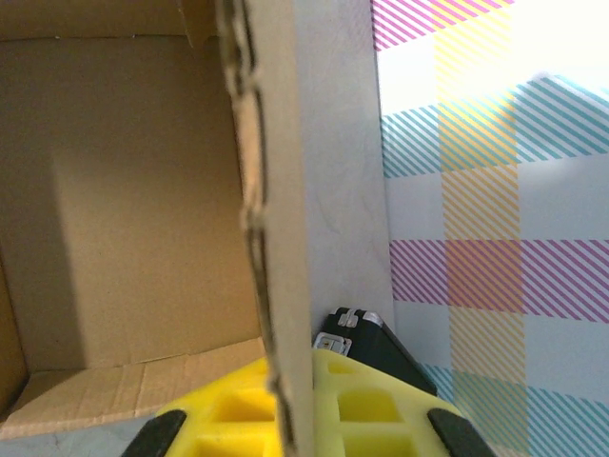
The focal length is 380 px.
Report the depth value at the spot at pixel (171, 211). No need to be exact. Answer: 22 cm
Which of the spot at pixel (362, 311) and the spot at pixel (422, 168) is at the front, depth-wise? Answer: the spot at pixel (362, 311)
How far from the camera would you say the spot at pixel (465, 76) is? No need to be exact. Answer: 45 cm
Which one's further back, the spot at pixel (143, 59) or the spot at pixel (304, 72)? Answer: the spot at pixel (304, 72)
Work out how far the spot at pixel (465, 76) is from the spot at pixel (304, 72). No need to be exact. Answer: 20 cm
